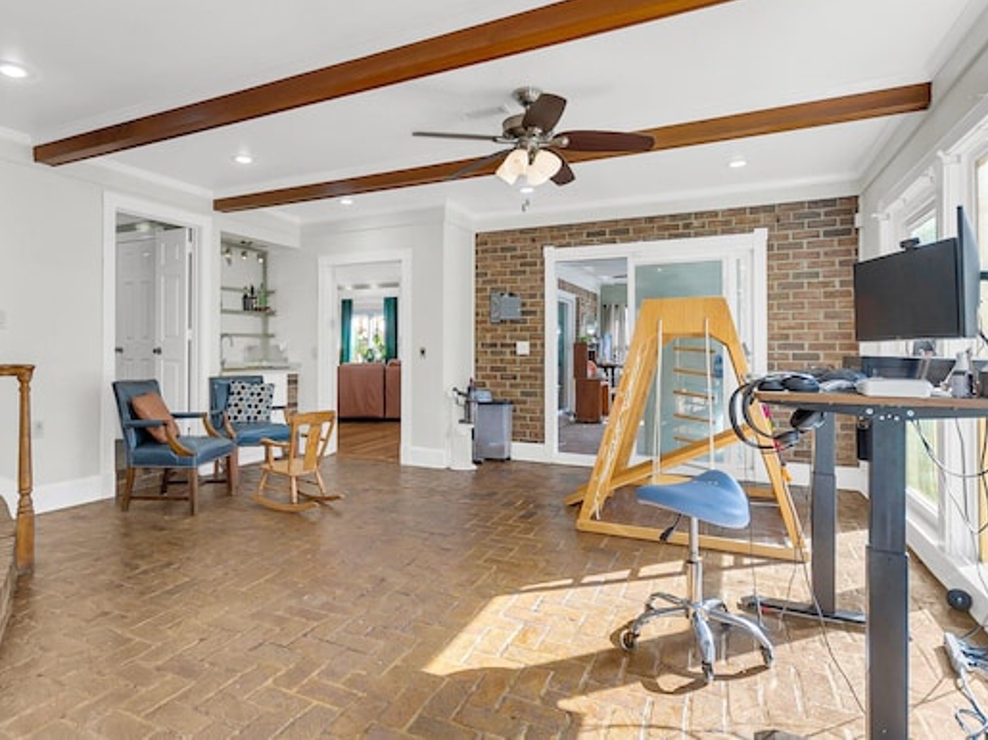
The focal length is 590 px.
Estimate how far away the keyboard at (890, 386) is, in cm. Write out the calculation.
Opposite edges: (856, 386), (933, 389)
Actual size ≈ 20.0 cm
Size in the image = √((933 - 856)² + (389 - 386)²) = 77 px
Depth = focal length × actual size / size in the image = 590 × 20.0 / 77 = 153.2 cm
